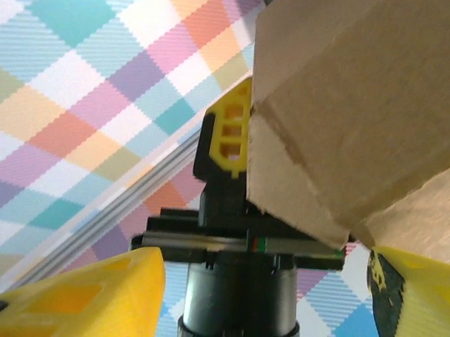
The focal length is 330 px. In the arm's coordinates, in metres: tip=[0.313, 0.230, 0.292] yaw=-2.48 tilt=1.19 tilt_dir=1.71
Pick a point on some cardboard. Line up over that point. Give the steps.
Cardboard: at (391, 128)
Where the gripper would land: (326, 208)
Offset right in the image ~ -0.007 m (measured parallel to the ground, though from here the point appears right of the landing spot)
Offset up in the image ~ 0.013 m
Image right, in the arm's axes = (cos(yaw), sin(yaw)) = (cos(-2.48), sin(-2.48)) = (-0.789, -0.614)
Image up, in the arm's axes = (-sin(yaw), cos(yaw)) = (0.614, -0.789)
Move = offset right * image right + offset up * image up = -0.007 * (-0.789, -0.614) + 0.013 * (0.614, -0.789) = (0.014, -0.006) m
Target = tip + move = (0.313, 0.230) + (0.014, -0.006) = (0.327, 0.224) m
Length of the move = sqrt(0.014**2 + (-0.006)**2) = 0.015 m
Lined up before the move (within 0.02 m)? 0.015 < 0.02, so yes
